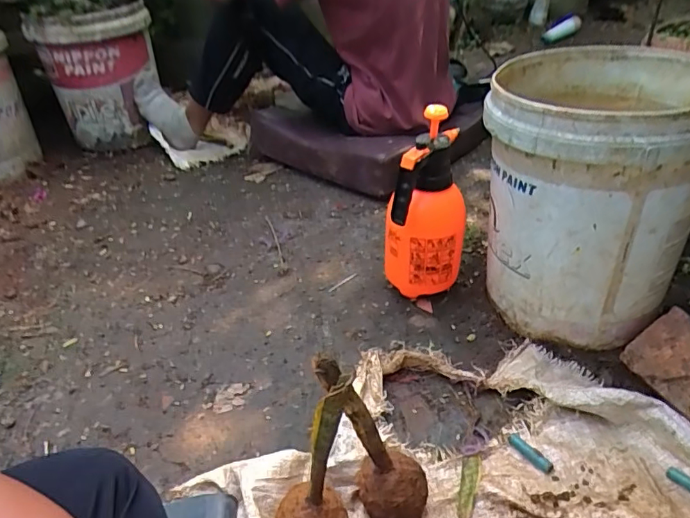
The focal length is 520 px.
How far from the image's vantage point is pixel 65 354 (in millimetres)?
826

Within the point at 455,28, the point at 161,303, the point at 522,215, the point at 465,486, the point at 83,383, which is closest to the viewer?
the point at 465,486

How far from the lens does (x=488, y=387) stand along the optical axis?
0.71m

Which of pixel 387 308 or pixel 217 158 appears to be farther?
pixel 217 158

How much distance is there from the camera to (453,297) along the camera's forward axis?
900 millimetres

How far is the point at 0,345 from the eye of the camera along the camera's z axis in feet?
2.82

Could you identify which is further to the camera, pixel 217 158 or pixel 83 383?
pixel 217 158

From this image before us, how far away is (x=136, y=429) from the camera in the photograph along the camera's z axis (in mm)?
687

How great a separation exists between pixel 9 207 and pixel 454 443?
1140 millimetres

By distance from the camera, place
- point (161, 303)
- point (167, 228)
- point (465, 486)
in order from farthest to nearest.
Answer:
point (167, 228) → point (161, 303) → point (465, 486)

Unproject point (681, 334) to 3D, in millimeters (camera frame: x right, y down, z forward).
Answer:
(451, 101, 678)

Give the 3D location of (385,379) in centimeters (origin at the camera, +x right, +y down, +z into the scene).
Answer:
(5.8, 17.2, 73.2)

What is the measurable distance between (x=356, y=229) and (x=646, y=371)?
586 mm

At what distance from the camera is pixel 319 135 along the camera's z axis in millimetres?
1357

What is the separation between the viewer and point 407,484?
0.52 m

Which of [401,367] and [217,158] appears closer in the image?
[401,367]

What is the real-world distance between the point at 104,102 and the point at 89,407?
93.7 cm

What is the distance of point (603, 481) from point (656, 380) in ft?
0.59

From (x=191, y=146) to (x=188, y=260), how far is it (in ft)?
1.69

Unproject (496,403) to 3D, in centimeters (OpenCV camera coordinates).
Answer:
(20.6, 19.6, 68.9)

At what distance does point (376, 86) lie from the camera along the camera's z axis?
1170mm

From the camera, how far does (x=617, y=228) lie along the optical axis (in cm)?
63.4

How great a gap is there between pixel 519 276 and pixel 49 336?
0.76m
